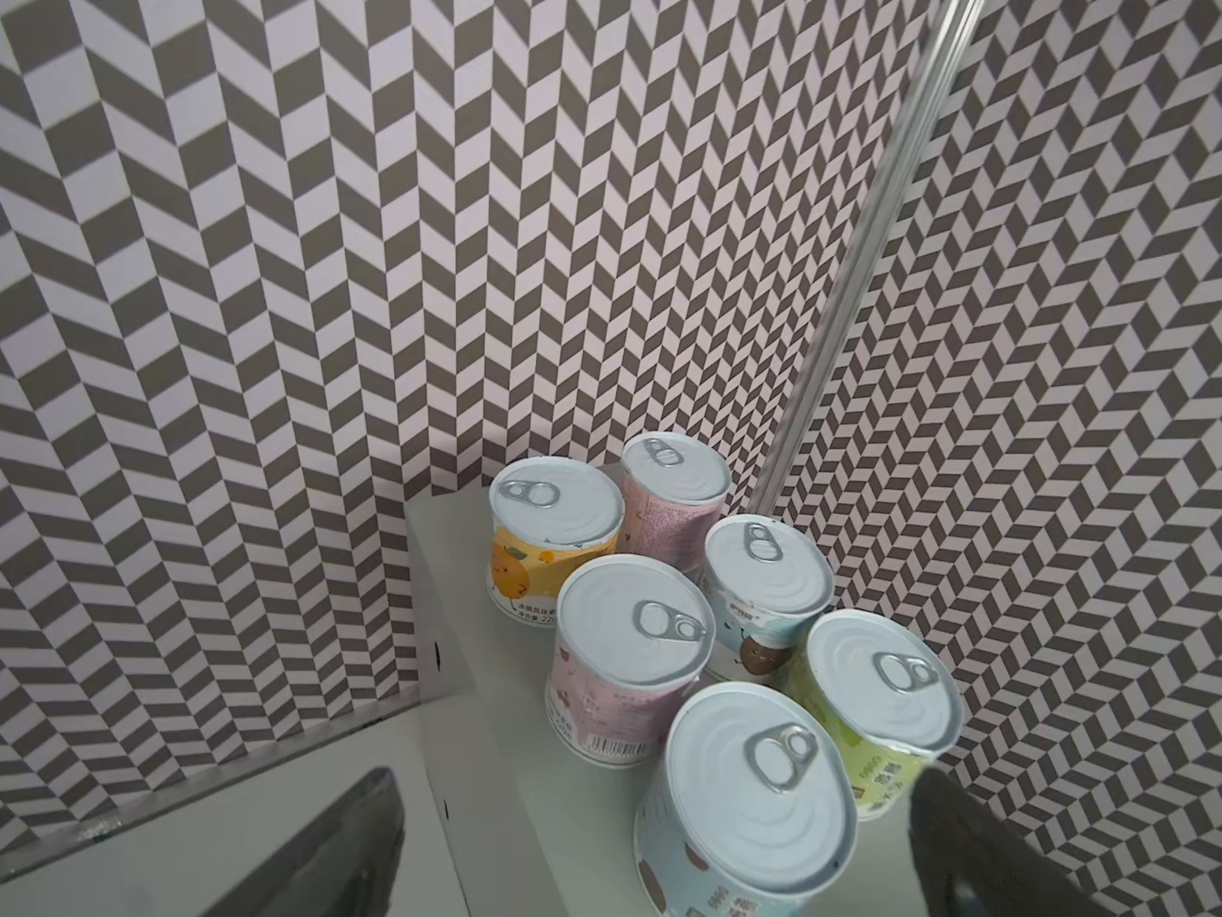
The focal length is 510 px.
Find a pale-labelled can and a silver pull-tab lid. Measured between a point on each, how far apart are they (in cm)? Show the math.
Pale-labelled can: at (632, 647), depth ~ 22.6 cm
Silver pull-tab lid: at (780, 769), depth ~ 20.2 cm
Difference across the image ~ 6.9 cm
Depth difference = 22.6 - 20.2 = 2.4 cm
Distance = sqrt(difference across the image**2 + depth difference**2) = sqrt(6.9**2 + 2.4**2) = 7.3 cm
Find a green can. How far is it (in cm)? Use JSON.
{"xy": [872, 682], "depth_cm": 24.5}
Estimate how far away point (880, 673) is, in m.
0.250
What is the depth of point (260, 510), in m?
0.415
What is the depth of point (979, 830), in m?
0.075
